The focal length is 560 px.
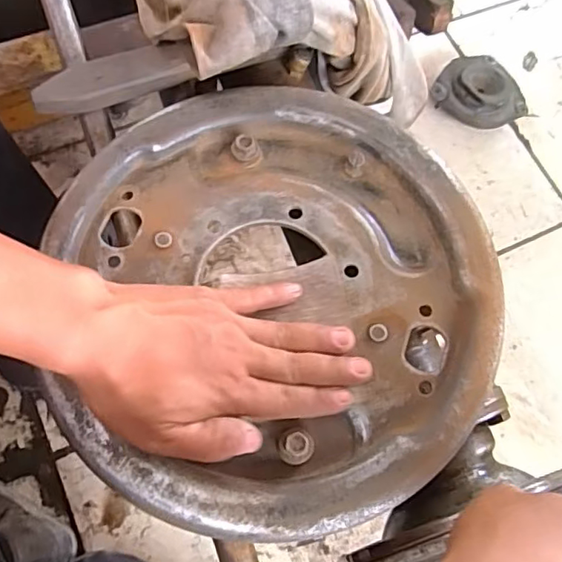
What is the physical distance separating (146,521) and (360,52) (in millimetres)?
541

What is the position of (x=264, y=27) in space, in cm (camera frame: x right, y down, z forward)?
(-1.1, -17.0, 37.5)

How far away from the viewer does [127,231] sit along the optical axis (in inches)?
15.41

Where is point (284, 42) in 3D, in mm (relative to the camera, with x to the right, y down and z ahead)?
(2, -170, 397)

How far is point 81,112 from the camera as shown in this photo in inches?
16.24

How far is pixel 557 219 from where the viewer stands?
817 millimetres

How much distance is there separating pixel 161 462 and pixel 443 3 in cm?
59.7

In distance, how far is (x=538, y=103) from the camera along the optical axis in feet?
2.882

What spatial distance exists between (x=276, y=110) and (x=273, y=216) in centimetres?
8.0

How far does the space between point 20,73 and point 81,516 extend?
511 millimetres

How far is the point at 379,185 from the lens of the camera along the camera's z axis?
400 mm

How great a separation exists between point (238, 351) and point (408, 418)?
4.54 inches

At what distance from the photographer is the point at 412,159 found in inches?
15.38

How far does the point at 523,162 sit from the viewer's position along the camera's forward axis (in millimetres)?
844

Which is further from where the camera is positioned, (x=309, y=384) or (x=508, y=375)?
(x=508, y=375)

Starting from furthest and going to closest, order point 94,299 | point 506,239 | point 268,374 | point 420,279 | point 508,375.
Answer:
point 506,239, point 508,375, point 420,279, point 268,374, point 94,299

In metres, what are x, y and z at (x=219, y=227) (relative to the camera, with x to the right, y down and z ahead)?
(-0.043, -0.037, 0.389)

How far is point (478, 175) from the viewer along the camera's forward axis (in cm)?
83.7

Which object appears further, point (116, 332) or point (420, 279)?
point (420, 279)

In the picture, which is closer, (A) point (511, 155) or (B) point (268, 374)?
(B) point (268, 374)

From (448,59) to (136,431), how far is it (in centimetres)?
81.3

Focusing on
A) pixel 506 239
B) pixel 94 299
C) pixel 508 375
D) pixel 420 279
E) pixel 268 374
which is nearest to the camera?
pixel 94 299

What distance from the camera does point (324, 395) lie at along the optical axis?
33.7cm
